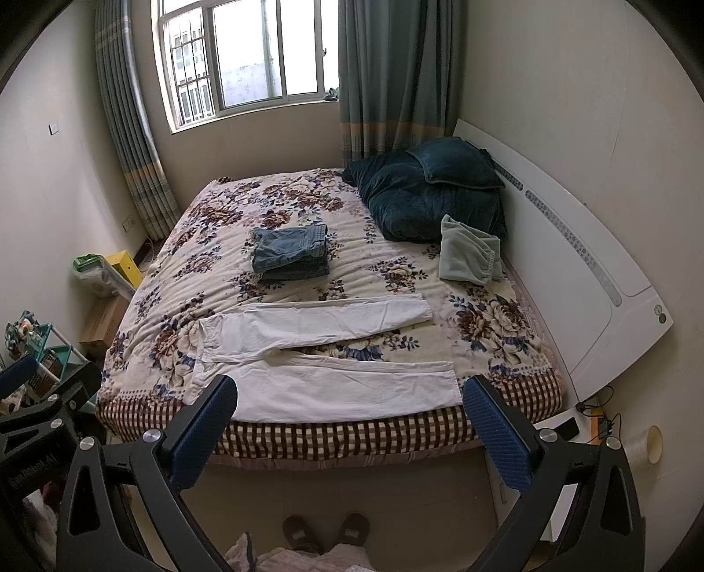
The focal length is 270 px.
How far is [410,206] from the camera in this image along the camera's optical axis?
1091 mm

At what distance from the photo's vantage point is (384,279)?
101.7cm

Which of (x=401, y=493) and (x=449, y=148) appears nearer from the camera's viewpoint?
(x=401, y=493)

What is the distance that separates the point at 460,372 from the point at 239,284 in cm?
84.9

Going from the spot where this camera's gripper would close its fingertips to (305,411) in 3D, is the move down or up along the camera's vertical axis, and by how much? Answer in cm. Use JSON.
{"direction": "down", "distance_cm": 26.1}

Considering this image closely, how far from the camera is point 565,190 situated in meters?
0.732

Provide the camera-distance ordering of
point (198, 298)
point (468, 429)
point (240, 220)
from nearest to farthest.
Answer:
1. point (468, 429)
2. point (198, 298)
3. point (240, 220)

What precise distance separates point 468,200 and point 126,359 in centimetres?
156.1

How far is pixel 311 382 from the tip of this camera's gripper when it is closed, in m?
0.650

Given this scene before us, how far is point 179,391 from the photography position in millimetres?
693

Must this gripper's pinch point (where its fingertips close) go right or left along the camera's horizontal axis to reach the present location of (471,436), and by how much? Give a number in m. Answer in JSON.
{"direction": "right", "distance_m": 0.342}

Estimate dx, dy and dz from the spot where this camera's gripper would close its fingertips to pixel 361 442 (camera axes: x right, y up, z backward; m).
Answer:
(0.029, -0.332, -0.493)

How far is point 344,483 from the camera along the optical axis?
0.889 meters

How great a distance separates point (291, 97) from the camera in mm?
1552

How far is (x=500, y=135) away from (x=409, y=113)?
0.728m

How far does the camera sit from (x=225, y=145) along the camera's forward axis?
167.0cm

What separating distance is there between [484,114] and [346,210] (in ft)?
3.412

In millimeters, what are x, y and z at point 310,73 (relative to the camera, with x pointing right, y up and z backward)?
(-286, 1610, -1437)

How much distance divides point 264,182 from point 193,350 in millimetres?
1259

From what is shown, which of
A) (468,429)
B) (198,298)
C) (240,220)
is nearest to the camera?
(468,429)

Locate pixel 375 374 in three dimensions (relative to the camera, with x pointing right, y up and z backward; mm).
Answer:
(71, -220, -757)

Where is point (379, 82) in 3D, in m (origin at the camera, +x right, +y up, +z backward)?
(0.188, 1.406, -1.347)

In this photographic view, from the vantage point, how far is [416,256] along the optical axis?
110.2cm

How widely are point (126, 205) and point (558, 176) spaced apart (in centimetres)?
290.5

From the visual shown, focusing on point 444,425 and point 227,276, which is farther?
point 227,276

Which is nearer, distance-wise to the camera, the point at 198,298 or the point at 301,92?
the point at 198,298

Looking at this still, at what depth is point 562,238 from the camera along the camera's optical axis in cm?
78.5
